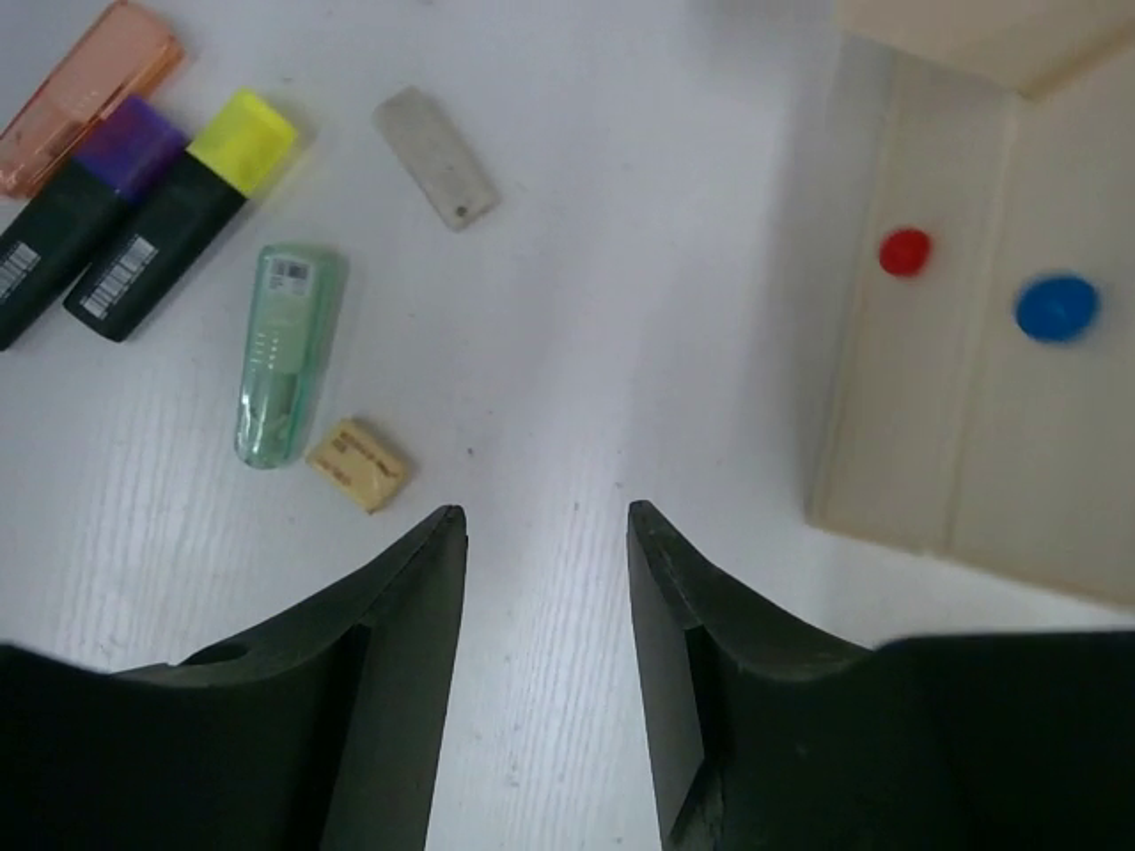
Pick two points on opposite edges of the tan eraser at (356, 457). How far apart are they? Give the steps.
Actual size ≈ 3.5 cm
Endpoints: (326, 432), (398, 493)
Size in pixels = √((398 - 326)² + (493 - 432)²) = 94 px
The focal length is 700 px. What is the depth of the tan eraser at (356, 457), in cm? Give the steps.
Distance = focal length × actual size / size in pixels = 700 × 3.5 / 94 = 26.1 cm
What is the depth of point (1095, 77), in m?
0.199
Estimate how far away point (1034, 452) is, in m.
0.193
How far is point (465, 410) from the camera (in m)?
0.282
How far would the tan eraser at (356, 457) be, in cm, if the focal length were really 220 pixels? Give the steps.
Distance = focal length × actual size / size in pixels = 220 × 3.5 / 94 = 8.2 cm
